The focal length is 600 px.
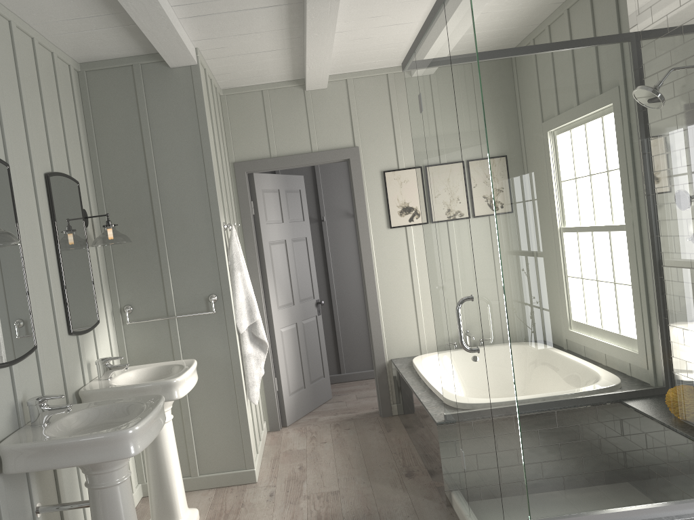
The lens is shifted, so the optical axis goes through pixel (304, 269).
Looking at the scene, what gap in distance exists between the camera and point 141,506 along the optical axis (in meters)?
3.72

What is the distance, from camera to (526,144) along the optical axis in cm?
193

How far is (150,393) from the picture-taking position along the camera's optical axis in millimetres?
3041

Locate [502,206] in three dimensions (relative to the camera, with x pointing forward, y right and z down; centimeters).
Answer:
(194, 64, -20)

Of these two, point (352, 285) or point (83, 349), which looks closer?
point (83, 349)

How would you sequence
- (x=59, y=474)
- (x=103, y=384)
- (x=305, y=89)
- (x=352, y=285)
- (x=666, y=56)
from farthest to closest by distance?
(x=352, y=285), (x=305, y=89), (x=103, y=384), (x=59, y=474), (x=666, y=56)

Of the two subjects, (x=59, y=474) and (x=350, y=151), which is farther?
(x=350, y=151)

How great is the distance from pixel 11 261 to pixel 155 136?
148cm

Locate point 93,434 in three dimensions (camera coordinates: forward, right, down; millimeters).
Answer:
(2233, -790, 615)

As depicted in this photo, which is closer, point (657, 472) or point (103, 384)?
point (657, 472)

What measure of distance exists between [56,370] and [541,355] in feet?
7.19

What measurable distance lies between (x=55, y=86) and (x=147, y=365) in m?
1.67

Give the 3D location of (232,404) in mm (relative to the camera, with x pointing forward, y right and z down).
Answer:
(3851, -466, 870)

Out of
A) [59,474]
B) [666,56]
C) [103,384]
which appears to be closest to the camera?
[666,56]

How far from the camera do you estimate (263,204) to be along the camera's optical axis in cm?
494

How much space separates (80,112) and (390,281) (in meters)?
2.59

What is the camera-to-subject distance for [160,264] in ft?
12.5

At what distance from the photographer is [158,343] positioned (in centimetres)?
383

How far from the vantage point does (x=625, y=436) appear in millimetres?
1975

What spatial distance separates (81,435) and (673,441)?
2070 millimetres

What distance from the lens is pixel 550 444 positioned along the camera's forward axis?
6.48 feet

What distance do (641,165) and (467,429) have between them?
136 cm

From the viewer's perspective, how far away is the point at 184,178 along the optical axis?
12.4 ft
